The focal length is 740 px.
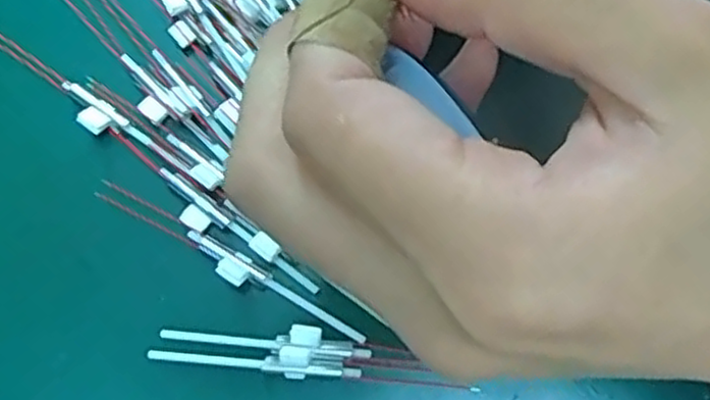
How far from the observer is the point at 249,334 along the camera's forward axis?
0.693 feet

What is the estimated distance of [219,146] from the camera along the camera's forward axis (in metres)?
0.222

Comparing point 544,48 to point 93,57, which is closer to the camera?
point 544,48

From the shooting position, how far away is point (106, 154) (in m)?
0.228

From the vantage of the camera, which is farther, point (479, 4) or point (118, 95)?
point (118, 95)

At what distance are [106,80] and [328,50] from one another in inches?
5.56

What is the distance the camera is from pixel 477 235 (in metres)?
0.096

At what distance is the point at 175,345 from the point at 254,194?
104 millimetres

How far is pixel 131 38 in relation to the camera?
0.235 m

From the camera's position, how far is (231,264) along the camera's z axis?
0.696 feet

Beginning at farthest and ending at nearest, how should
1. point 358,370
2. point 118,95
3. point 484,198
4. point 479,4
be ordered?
point 118,95, point 358,370, point 479,4, point 484,198

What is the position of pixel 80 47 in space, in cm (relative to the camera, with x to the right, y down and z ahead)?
(-8.8, -4.9, 23.7)

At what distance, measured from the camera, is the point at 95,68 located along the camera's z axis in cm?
23.4

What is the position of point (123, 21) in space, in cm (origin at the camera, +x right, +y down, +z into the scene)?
(-7.5, -5.7, 23.6)

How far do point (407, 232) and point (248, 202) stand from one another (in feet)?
0.108

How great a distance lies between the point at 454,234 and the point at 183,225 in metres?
0.138

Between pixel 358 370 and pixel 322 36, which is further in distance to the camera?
pixel 358 370

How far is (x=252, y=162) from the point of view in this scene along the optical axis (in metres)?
0.124

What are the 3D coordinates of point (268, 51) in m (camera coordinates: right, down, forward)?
(-0.016, -0.027, 0.134)

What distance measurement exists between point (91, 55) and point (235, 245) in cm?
7.9

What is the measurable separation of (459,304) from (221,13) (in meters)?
0.168

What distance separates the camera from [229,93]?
9.09 inches

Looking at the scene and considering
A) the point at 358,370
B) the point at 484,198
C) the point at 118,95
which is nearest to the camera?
the point at 484,198
